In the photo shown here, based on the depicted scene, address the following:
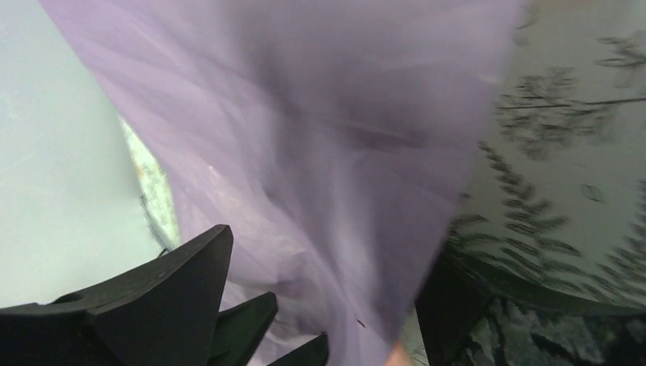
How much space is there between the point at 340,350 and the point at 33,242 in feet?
2.356

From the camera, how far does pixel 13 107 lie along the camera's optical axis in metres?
0.572

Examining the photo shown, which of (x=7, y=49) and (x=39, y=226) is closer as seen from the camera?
(x=7, y=49)

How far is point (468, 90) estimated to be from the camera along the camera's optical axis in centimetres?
10.9

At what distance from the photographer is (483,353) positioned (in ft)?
0.253

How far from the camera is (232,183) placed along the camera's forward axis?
18.9 cm

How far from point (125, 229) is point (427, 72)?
830 millimetres

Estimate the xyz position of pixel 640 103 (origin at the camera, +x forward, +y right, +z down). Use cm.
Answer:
(8.1, 7.2, -1.8)

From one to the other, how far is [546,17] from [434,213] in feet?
0.233

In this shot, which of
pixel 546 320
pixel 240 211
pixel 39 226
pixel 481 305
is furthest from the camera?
pixel 39 226

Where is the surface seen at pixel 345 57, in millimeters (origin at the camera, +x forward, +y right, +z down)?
(128, 8, -45)

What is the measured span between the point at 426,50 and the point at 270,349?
25.8 cm

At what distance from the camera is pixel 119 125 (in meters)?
0.685

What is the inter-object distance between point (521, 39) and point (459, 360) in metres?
0.086

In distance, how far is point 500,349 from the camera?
0.070m

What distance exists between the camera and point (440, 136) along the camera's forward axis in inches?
4.72

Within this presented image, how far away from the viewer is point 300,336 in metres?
0.269

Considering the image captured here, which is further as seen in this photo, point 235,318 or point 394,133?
point 235,318

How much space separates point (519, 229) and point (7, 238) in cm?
83.6

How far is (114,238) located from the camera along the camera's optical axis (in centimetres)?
77.3

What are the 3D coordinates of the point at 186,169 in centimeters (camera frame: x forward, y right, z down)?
(19.1, -7.4, -0.8)

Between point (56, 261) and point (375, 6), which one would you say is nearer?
point (375, 6)

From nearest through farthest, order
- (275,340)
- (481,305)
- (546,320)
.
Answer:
(546,320) < (481,305) < (275,340)
